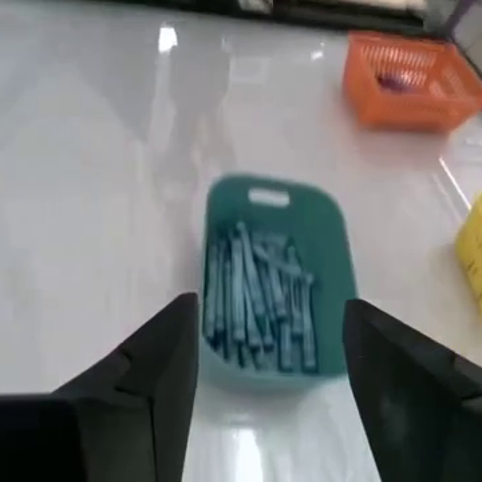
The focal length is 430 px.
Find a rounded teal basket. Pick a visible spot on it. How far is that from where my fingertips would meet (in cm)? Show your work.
Where the fingertips would meet: at (277, 317), depth ≈ 10.9 cm
Rounded teal basket: at (277, 289), depth ≈ 33.6 cm
Forward = object depth − fingertip depth = 33.6 − 10.9 = 22.7 cm
Right of the fingertips ≈ 2.3 cm
Down from the fingertips ≈ 1.7 cm
Total distance = √(forward² + right² + down²) = √(22.7² + 2.3² + 1.7²) = 22.9 cm
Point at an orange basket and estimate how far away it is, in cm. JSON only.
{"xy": [410, 81], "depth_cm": 57.3}
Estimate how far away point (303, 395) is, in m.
0.306
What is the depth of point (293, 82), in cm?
54.7
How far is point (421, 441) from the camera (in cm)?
7.0
